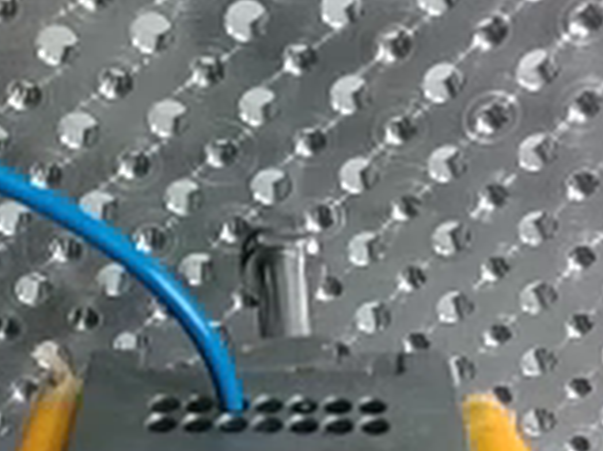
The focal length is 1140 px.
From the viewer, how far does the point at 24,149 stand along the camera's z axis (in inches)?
9.88

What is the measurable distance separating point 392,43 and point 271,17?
0.086 ft

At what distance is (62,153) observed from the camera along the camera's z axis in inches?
9.93

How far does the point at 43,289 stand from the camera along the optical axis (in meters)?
0.272

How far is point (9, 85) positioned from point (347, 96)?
7.3 centimetres

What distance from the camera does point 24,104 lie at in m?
0.247

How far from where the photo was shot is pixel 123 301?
10.76 inches

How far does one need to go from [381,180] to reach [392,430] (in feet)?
0.427

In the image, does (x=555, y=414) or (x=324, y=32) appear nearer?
(x=324, y=32)

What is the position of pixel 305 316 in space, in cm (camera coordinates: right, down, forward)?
(0.1, 2.0, 24.6)

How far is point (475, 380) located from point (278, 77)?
0.323ft

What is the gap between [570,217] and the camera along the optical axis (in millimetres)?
267

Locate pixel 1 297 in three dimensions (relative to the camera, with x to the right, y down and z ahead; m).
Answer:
(-0.072, 0.017, 0.271)

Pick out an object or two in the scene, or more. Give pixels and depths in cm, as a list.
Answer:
- thin upright post (274,286): 25.5 cm
- grey connector (263,445): 13.2 cm

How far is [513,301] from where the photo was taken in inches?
10.98

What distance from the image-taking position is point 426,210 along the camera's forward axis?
0.264 meters

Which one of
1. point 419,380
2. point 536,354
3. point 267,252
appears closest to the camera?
point 419,380

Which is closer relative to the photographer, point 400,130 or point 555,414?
point 400,130
